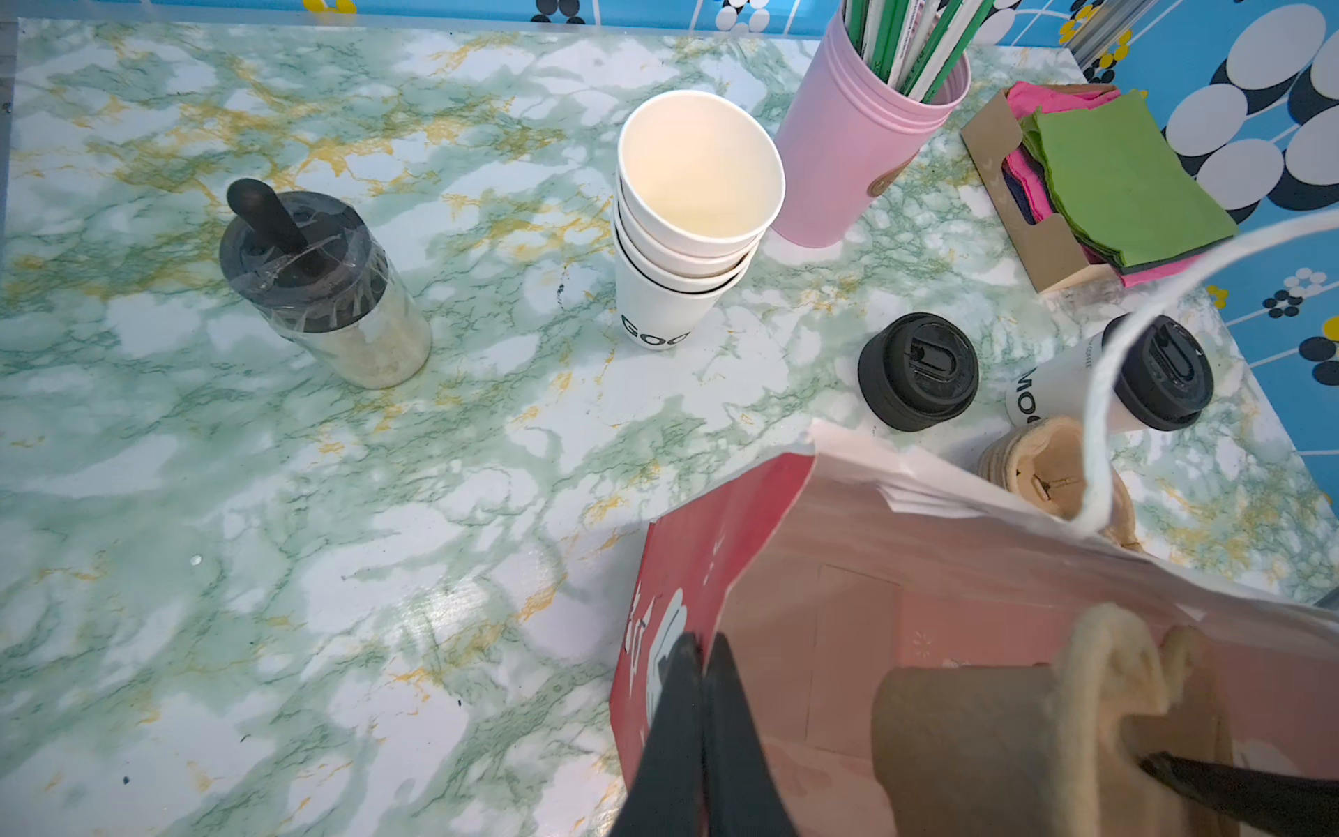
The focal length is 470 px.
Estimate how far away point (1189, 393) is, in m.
0.35
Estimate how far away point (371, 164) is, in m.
0.36
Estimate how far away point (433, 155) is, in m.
0.38
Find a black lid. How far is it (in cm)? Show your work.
Position in the image: (1164, 385)
Edges: (1130, 351), (1205, 405)
Size in the image = sqrt((1205 - 1130)^2 + (405 - 351)^2) = 92 px
True size ≈ 6.9 cm
Distance = focal length * true size / size in the image = 470 * 6.9 / 92 = 35.2 cm
